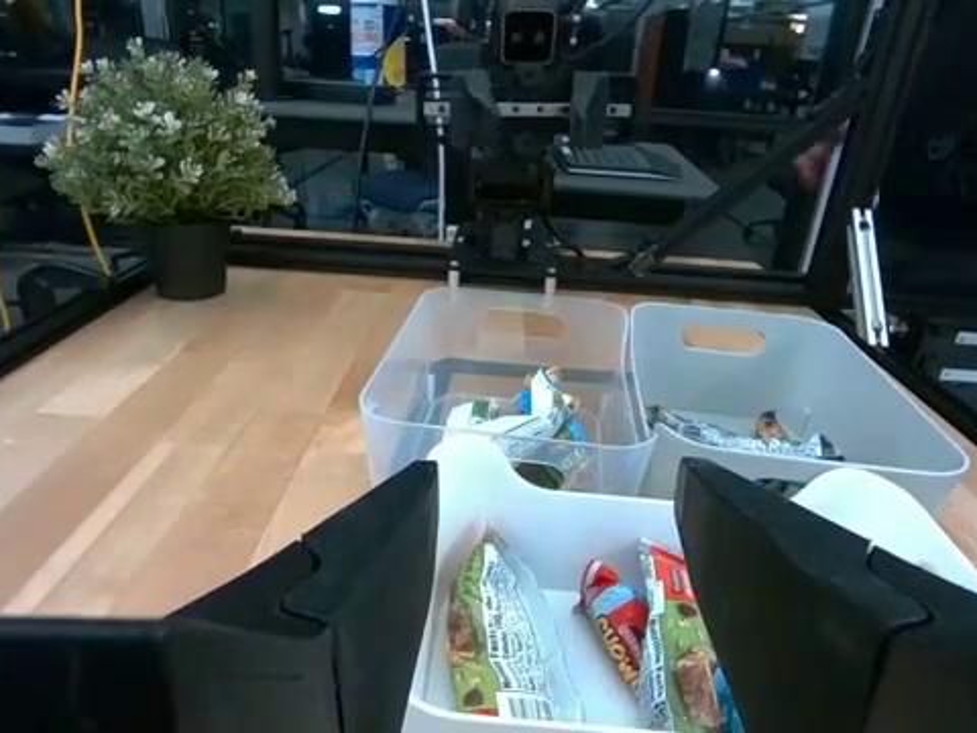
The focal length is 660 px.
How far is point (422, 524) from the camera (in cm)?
8.9
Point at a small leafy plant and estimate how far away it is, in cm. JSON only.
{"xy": [167, 161], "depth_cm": 55.0}
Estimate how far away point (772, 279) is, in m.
0.781
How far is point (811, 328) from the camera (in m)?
0.447
